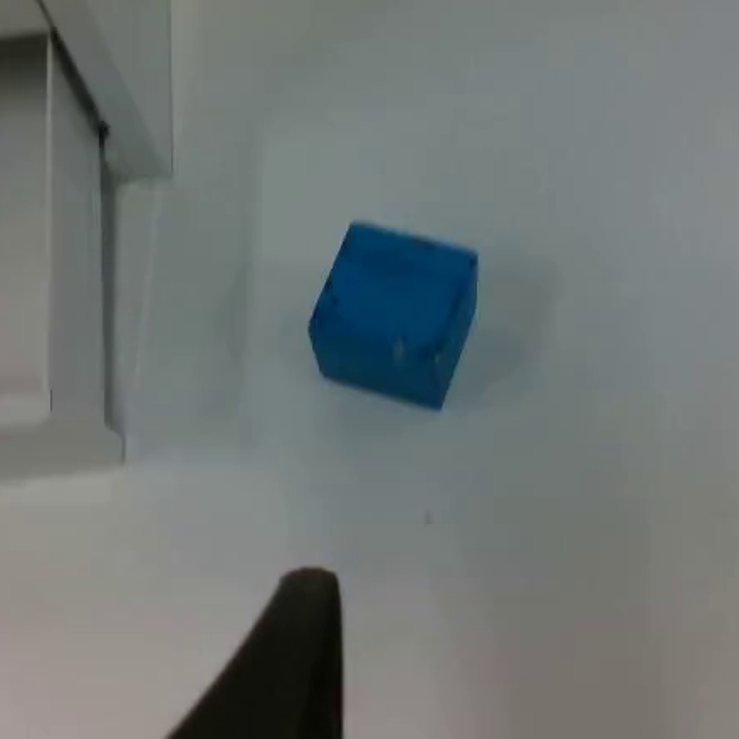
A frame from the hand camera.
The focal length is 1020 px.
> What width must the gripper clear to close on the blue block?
~6.0 centimeters
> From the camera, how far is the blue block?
~36.3 centimeters
